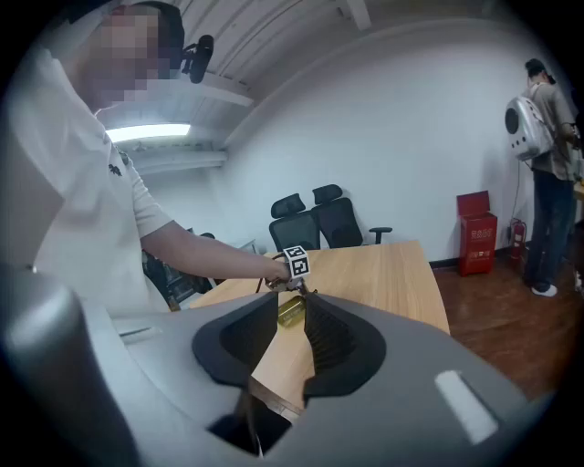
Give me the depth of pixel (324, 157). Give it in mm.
Pixel (324, 157) sits about 1169 millimeters away.

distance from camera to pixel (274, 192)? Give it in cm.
The camera is 157.0 centimeters from pixel (274, 192).

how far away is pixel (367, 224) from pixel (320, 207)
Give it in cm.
It's about 48.1 centimeters.

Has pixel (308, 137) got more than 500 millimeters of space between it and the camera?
Yes.

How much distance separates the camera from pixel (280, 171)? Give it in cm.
Maybe 143.2 centimeters.

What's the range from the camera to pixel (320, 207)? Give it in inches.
Roughly 47.6 inches from the viewpoint.

